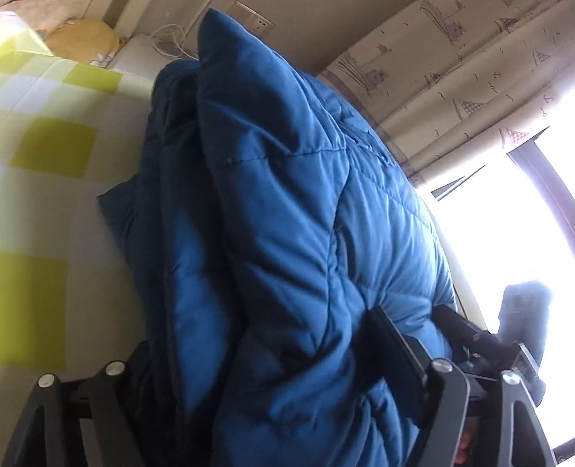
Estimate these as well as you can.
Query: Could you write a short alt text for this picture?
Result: Gripper holding blue quilted fabric over a bed
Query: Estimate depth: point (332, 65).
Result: 74.2 cm.
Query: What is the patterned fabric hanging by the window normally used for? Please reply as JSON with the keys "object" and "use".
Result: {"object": "curtain", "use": "covering a window to block light and give privacy"}
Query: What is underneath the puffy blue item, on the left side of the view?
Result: A yellow-green and white checked cloth
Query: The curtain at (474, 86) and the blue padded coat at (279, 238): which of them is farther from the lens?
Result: The curtain.
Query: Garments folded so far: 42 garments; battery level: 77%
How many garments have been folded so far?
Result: So far, 42 garments have been folded.
